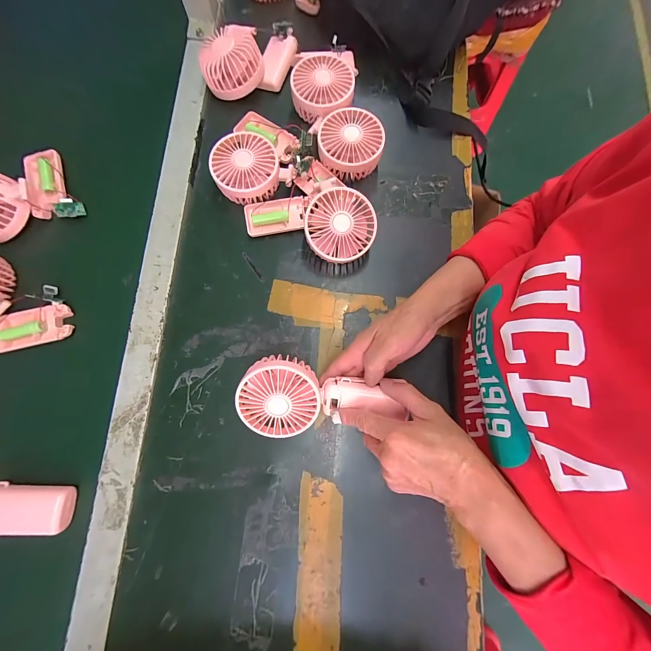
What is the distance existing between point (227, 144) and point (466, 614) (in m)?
0.617

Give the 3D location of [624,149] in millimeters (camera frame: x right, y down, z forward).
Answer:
(221, -130, 208)

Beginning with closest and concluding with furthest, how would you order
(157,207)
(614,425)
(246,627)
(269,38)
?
(614,425), (246,627), (157,207), (269,38)

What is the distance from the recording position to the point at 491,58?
85.3 centimetres

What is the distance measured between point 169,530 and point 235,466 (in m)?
0.094

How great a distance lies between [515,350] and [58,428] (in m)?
0.509

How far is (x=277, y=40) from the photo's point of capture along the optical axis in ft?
1.383

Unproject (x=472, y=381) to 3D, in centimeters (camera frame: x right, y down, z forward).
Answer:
(15.6, 5.9, 29.9)

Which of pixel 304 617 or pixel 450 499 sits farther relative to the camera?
pixel 304 617

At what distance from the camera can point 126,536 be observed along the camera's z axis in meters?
0.312

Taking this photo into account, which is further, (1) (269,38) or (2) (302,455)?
(1) (269,38)

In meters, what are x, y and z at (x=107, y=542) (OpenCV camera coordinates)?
(-0.238, 0.236, 0.308)

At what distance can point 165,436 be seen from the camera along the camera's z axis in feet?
1.100

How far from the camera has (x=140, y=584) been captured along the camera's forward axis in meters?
0.303

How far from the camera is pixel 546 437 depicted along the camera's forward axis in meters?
0.192

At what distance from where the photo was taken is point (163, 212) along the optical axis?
0.373 meters

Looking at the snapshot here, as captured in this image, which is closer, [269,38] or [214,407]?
[214,407]

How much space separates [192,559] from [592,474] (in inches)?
14.89

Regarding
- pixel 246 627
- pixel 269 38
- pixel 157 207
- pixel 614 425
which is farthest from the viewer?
pixel 269 38

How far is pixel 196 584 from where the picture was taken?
30.8 cm

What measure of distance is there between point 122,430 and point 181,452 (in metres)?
0.072

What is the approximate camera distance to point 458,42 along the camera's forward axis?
1.383ft

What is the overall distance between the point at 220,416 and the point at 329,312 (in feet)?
0.611
